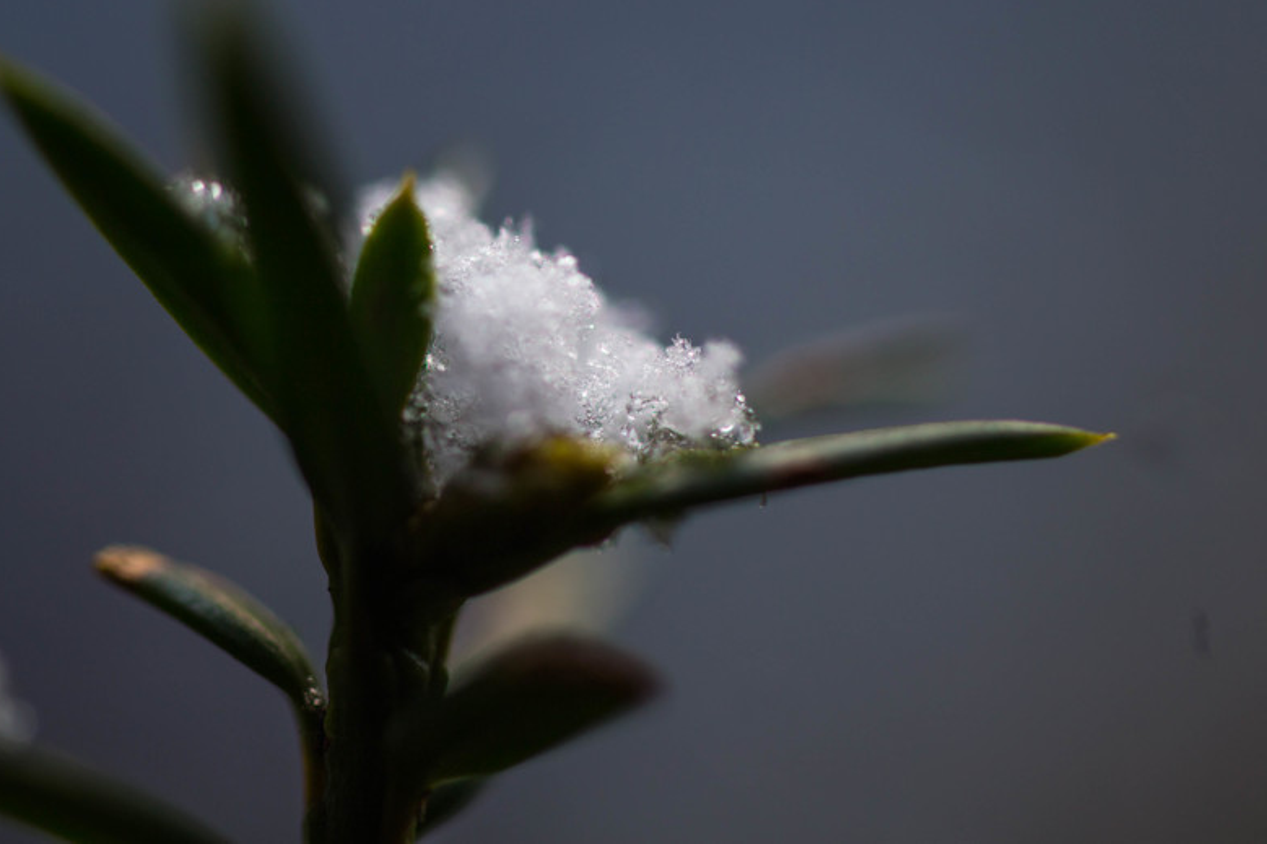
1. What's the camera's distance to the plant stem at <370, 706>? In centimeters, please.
Roughly 2.6 centimetres from the viewpoint.
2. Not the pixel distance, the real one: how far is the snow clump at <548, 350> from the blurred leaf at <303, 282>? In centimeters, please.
Roughly 1.0 centimetres in a straight line.
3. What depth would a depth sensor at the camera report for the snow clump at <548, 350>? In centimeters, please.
The snow clump at <548, 350> sits about 2.9 centimetres away.
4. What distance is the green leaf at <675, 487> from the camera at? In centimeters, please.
The depth is 2.4 centimetres.
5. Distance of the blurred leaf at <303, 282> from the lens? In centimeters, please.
The depth is 2.1 centimetres.
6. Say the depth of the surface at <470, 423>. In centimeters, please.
2.8 centimetres or so.
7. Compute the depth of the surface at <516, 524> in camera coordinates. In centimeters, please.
2.4 centimetres from the camera.
